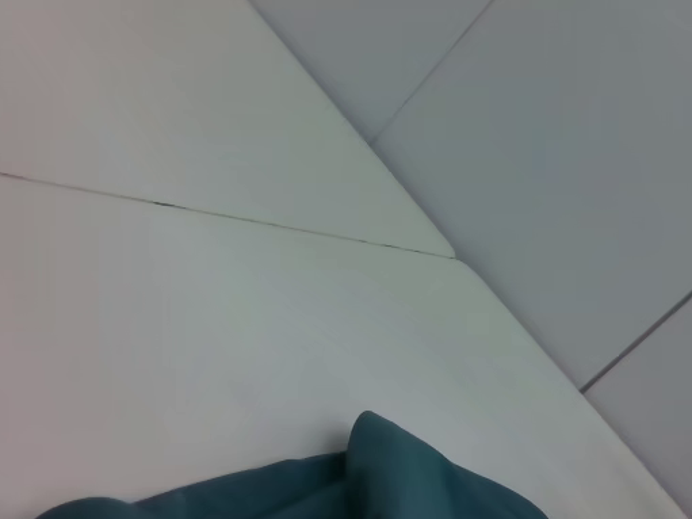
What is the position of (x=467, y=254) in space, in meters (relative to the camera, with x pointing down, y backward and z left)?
(-0.006, -0.927, -0.137)

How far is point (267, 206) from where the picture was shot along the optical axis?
63.9cm

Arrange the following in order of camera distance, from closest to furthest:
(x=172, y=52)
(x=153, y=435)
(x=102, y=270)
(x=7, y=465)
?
(x=7, y=465) → (x=153, y=435) → (x=102, y=270) → (x=172, y=52)

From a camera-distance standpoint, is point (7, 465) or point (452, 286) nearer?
point (7, 465)

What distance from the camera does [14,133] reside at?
46.3 centimetres

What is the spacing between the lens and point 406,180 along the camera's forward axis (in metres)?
0.978

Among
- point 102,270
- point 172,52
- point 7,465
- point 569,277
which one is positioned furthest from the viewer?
point 569,277

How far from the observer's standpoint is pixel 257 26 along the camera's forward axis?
1051 mm

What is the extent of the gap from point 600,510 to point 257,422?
351 mm

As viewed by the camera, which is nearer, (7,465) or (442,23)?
(7,465)

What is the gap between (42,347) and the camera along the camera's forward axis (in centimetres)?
35.1

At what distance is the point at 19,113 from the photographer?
0.484 metres

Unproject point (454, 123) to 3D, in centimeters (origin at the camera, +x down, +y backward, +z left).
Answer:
(-15.7, -95.0, -12.5)

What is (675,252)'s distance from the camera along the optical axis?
808 mm

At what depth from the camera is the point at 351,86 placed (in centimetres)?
103.0

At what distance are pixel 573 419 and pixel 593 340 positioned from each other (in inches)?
4.34

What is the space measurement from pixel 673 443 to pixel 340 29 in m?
0.617

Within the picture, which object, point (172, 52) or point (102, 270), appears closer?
point (102, 270)

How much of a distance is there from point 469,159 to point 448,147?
3.1cm

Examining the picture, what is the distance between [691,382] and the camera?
79.2 centimetres

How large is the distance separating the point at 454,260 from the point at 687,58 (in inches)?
11.98

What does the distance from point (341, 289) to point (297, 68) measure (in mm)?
493

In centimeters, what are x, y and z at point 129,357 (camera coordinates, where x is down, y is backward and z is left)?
(4.5, -38.6, 10.1)
